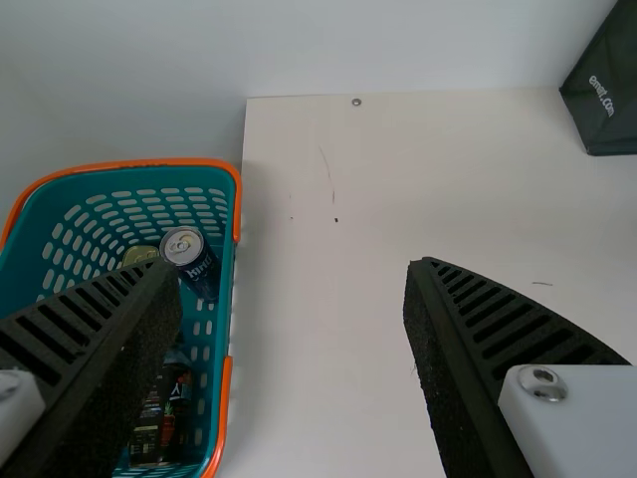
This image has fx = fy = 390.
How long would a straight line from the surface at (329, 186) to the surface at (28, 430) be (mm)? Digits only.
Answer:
480
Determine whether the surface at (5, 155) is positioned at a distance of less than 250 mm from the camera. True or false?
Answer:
False
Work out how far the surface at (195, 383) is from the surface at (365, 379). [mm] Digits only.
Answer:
272
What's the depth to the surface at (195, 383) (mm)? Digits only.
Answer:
553
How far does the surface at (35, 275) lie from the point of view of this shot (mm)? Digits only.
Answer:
466
